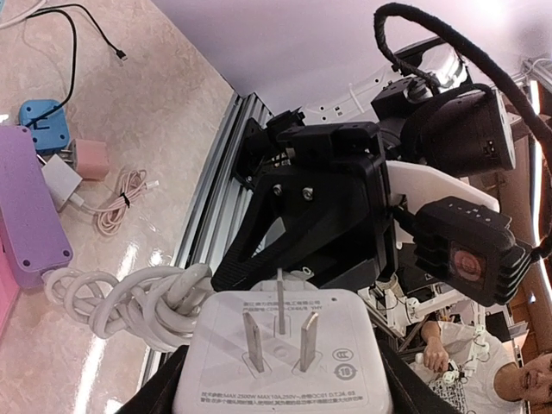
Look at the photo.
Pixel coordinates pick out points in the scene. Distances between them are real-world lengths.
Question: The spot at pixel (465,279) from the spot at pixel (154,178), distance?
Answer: 0.39 m

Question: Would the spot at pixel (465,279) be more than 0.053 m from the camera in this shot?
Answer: Yes

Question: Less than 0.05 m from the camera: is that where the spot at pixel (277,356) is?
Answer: No

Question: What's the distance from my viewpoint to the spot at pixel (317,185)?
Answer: 0.15 m

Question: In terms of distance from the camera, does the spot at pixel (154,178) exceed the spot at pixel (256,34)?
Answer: No

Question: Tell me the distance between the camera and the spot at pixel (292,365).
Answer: 0.07 m

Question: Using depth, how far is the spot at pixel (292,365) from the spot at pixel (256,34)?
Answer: 0.71 m

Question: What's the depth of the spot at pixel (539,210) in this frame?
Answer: 3.24 m

